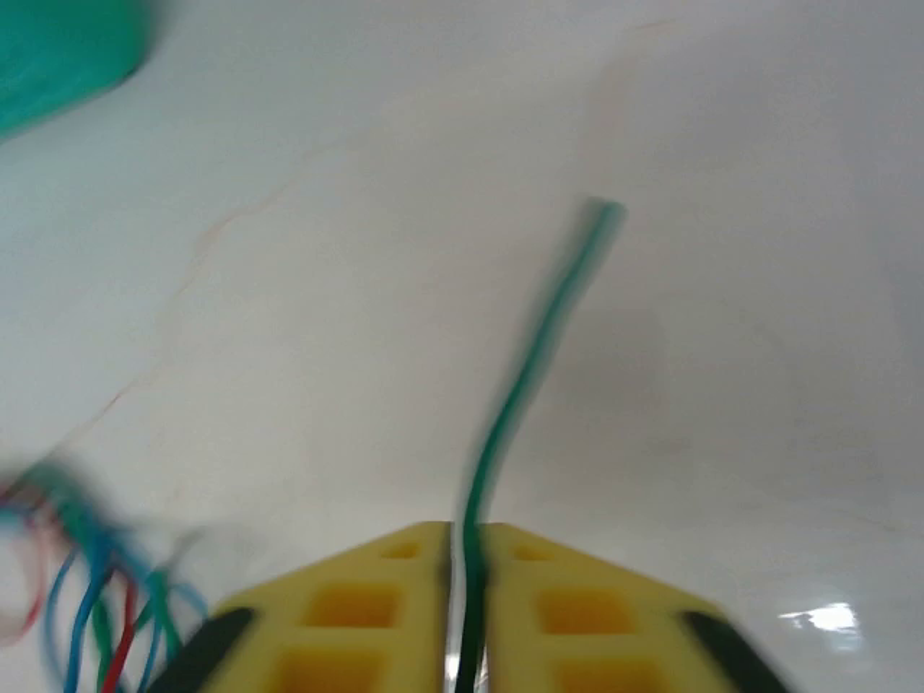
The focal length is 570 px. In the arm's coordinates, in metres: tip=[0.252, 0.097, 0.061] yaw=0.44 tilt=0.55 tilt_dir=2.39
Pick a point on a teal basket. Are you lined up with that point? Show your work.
Teal basket: pixel (65, 49)
Where the gripper would land: (509, 488)
Gap right in the image: about -0.114 m
Gap up in the image: about 0.113 m
Image right, in the arm's axes = (cos(yaw), sin(yaw)) = (cos(0.44), sin(0.44)) = (0.905, 0.426)
Image up, in the arm's axes = (-sin(yaw), cos(yaw)) = (-0.426, 0.905)
Move = gap right * image right + gap up * image up = -0.114 * (0.905, 0.426) + 0.113 * (-0.426, 0.905) = (-0.151, 0.054) m
New position = tip + move = (0.252, 0.097) + (-0.151, 0.054) = (0.101, 0.151) m
Distance to move = sqrt((-0.151)^2 + 0.054^2) = 0.160 m
Lined up (within 0.02 m)? 0.160 >= 0.02, so no
